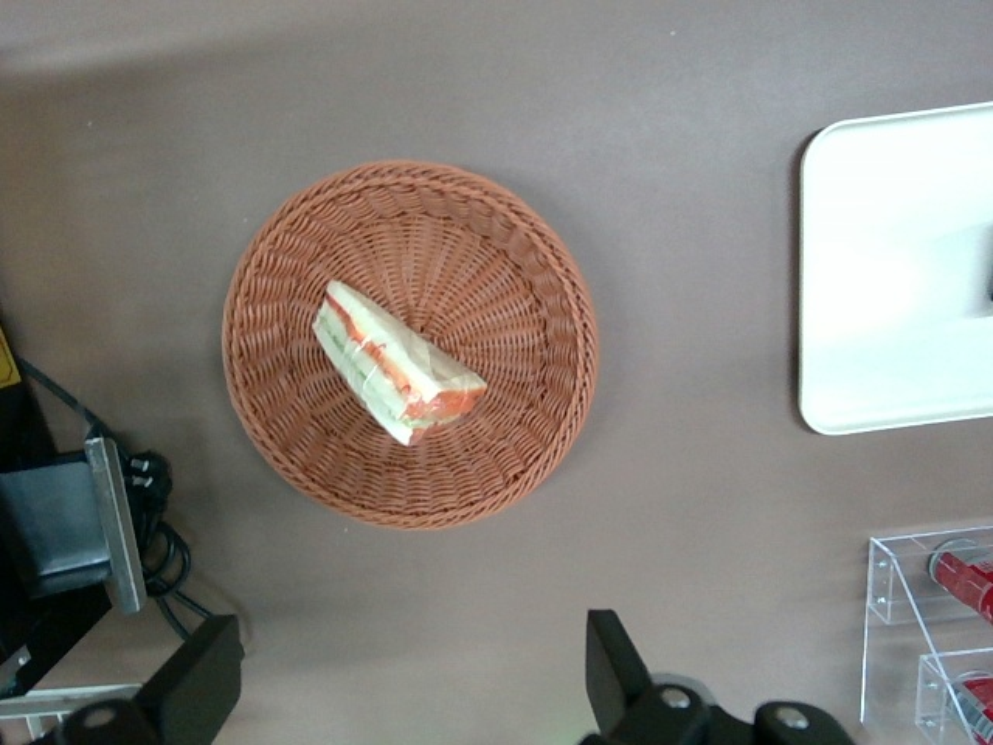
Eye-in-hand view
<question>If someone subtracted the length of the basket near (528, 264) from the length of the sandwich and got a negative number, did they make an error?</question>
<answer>no</answer>
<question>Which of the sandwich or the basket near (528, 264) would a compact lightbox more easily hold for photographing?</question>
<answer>the sandwich</answer>
